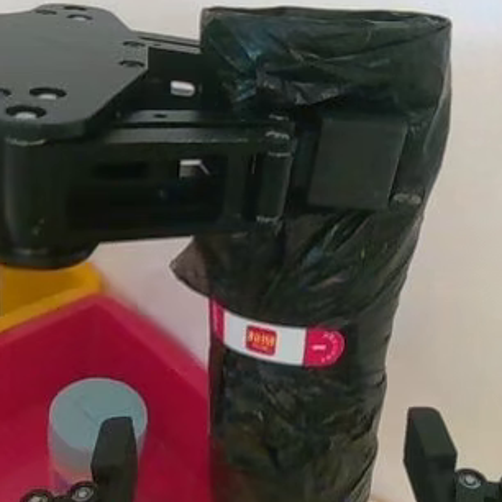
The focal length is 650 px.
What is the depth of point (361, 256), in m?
0.137
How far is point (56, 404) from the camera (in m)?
0.321
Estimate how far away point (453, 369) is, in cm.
28.6
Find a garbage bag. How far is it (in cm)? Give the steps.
Pixel: (317, 291)
Endpoints: (175, 272), (398, 298)
Span in the image = √((398 - 175)² + (298 - 272)²) = 225 px
Actual span ≈ 5.2 cm
Depth = focal length × actual span / span in the image = 650 × 5.2 / 225 = 15.0 cm
